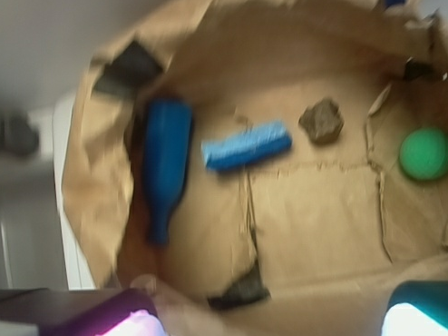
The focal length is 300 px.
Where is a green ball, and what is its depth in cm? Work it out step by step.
Position in the image: (427, 150)
Endpoints: (427, 127), (427, 179)
Size in pixels = 179 - 127 = 52 px
Real size: about 3.9 cm
Depth = focal length * real size / size in pixels = 300 * 3.9 / 52 = 22.5 cm
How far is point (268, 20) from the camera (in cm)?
20.0
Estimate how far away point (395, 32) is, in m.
0.176
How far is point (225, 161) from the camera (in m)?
0.219
